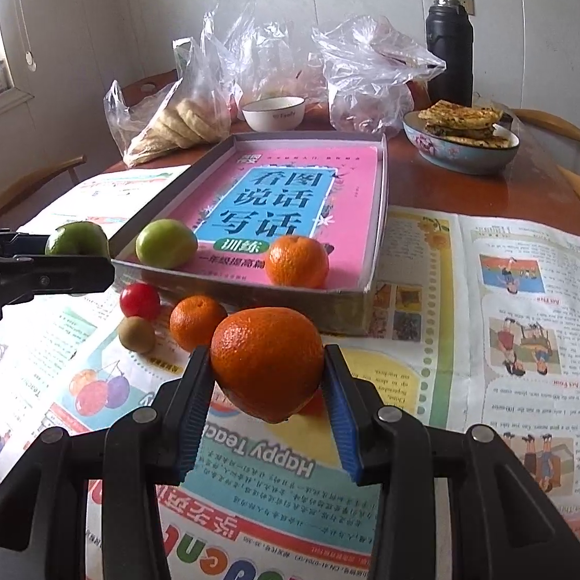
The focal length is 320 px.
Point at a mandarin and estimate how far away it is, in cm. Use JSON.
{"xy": [266, 362], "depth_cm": 10.0}
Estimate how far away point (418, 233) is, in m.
0.273
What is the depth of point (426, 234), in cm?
27.0
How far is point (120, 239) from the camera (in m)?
0.279
